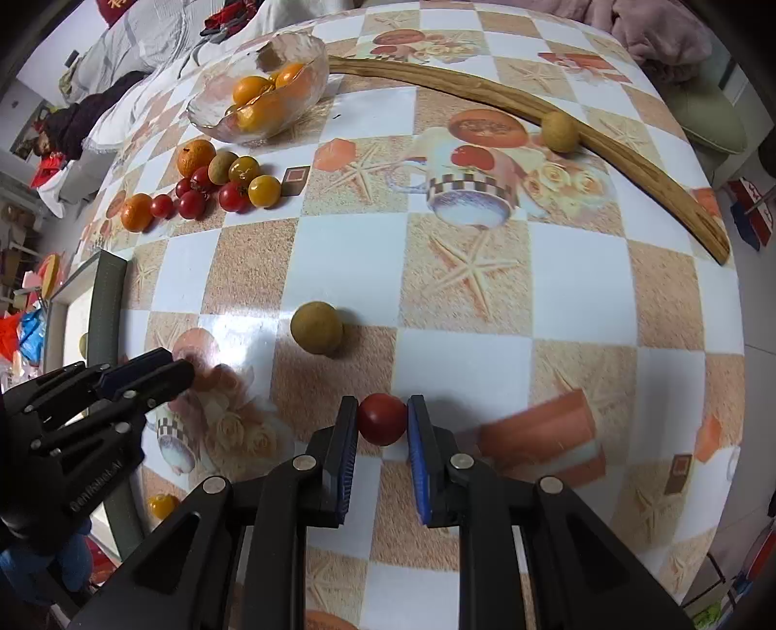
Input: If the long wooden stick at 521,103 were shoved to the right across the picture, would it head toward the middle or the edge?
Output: the edge
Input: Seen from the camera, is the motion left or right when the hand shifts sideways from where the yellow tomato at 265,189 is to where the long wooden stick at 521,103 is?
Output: right
